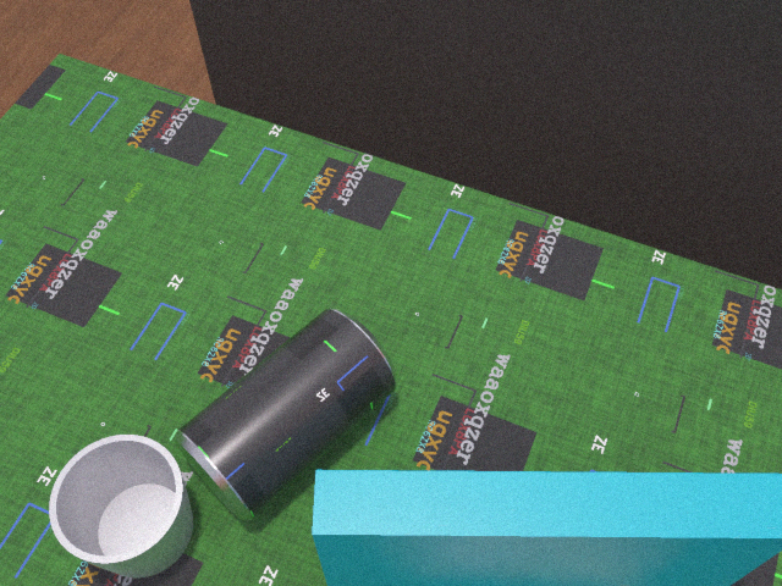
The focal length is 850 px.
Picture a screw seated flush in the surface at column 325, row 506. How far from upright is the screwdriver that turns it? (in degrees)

0°

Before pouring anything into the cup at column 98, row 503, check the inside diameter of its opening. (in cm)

6.3 centimeters

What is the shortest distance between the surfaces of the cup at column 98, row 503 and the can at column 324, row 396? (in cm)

0.7 centimeters

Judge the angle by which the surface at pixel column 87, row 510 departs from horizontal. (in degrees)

83°

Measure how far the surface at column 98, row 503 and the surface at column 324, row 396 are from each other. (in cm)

14.9 centimeters

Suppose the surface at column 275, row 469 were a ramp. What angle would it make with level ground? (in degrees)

59°

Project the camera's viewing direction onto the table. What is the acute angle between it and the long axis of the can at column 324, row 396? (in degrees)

46°

